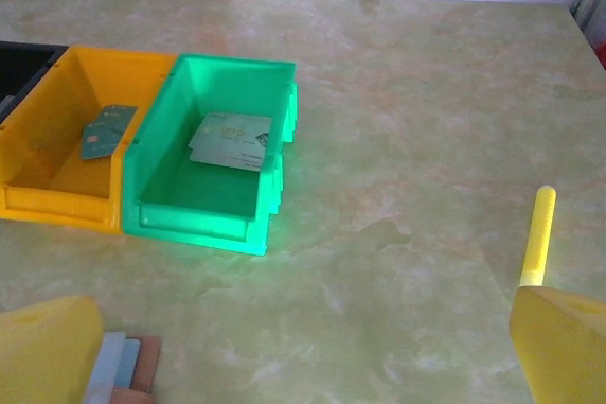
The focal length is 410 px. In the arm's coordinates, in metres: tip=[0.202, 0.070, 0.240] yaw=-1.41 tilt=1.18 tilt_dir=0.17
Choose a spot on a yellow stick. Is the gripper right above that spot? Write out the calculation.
Yellow stick: at (538, 235)
Spot straight below the gripper: below the picture
Gap right in the picture ~ 0.197 m
Gap up in the picture ~ 0.146 m
Picture right, in the arm's axes = (cos(yaw), sin(yaw)) = (cos(-1.41), sin(-1.41)) = (0.160, -0.987)
Picture up, in the arm's axes = (-sin(yaw), cos(yaw)) = (0.987, 0.160)
Move = gap right * picture right + gap up * picture up = 0.197 * (0.160, -0.987) + 0.146 * (0.987, 0.160) = (0.176, -0.171) m
New position = tip + move = (0.202, 0.070) + (0.176, -0.171) = (0.378, -0.101) m
Length of the move = sqrt(0.176**2 + (-0.171)**2) = 0.245 m
Lined up (within 0.02 m)? 0.245 >= 0.02, so no
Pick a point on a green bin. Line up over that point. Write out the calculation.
Green bin: at (205, 218)
Spot straight below the gripper: below the picture
Gap right in the picture ~ -0.083 m
Gap up in the picture ~ 0.148 m
Picture right, in the arm's axes = (cos(yaw), sin(yaw)) = (cos(-1.41), sin(-1.41)) = (0.160, -0.987)
Picture up, in the arm's axes = (-sin(yaw), cos(yaw)) = (0.987, 0.160)
Move = gap right * picture right + gap up * picture up = -0.083 * (0.160, -0.987) + 0.148 * (0.987, 0.160) = (0.133, 0.106) m
New position = tip + move = (0.202, 0.070) + (0.133, 0.106) = (0.335, 0.176) m
Length of the move = sqrt(0.133**2 + 0.106**2) = 0.170 m
Already lined up (within 0.02 m)? 0.170 >= 0.02, so no
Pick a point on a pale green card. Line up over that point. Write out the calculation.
Pale green card: at (229, 141)
Spot straight below the gripper: below the picture
Gap right in the picture ~ -0.079 m
Gap up in the picture ~ 0.260 m
Picture right, in the arm's axes = (cos(yaw), sin(yaw)) = (cos(-1.41), sin(-1.41)) = (0.160, -0.987)
Picture up, in the arm's axes = (-sin(yaw), cos(yaw)) = (0.987, 0.160)
Move = gap right * picture right + gap up * picture up = -0.079 * (0.160, -0.987) + 0.260 * (0.987, 0.160) = (0.244, 0.120) m
New position = tip + move = (0.202, 0.070) + (0.244, 0.120) = (0.446, 0.190) m
Length of the move = sqrt(0.244**2 + 0.120**2) = 0.272 m
Already lined up (within 0.02 m)? 0.272 >= 0.02, so no
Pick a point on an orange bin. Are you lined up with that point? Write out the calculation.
Orange bin: at (51, 197)
Spot straight below the gripper: below the picture
Gap right in the picture ~ -0.217 m
Gap up in the picture ~ 0.170 m
Picture right, in the arm's axes = (cos(yaw), sin(yaw)) = (cos(-1.41), sin(-1.41)) = (0.160, -0.987)
Picture up, in the arm's axes = (-sin(yaw), cos(yaw)) = (0.987, 0.160)
Move = gap right * picture right + gap up * picture up = -0.217 * (0.160, -0.987) + 0.170 * (0.987, 0.160) = (0.133, 0.241) m
New position = tip + move = (0.202, 0.070) + (0.133, 0.241) = (0.335, 0.311) m
Length of the move = sqrt(0.133**2 + 0.241**2) = 0.275 m
Lined up (within 0.02 m)? 0.275 >= 0.02, so no
